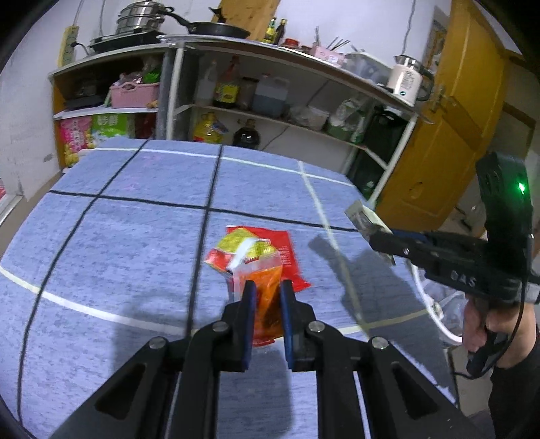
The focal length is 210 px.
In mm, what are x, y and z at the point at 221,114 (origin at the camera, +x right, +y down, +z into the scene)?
(-246, -632, 975)

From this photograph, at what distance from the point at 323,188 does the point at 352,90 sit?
85.2 cm

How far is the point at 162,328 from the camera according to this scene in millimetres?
135

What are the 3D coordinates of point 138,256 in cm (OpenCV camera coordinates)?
(-12.5, 2.4, 17.4)

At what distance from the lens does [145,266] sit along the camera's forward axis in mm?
169

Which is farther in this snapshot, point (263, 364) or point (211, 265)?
point (211, 265)

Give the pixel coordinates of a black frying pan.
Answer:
(216, 31)

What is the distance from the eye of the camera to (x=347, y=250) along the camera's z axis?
0.267m

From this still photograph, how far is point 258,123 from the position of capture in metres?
1.082

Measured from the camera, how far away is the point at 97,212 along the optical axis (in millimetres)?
192

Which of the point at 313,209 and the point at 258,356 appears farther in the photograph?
the point at 313,209

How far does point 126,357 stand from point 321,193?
363 mm

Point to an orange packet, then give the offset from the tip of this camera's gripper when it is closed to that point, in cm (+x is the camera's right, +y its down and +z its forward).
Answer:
(265, 287), offset (-0.1, -0.2, -1.0)

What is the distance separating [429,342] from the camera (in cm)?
17.6

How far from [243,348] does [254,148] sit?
44.36 inches

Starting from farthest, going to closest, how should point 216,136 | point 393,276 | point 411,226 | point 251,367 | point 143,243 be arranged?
point 411,226
point 216,136
point 393,276
point 143,243
point 251,367

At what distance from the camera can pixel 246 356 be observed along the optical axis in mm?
68

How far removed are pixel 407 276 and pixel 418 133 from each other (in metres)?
0.950

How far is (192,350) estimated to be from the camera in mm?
62
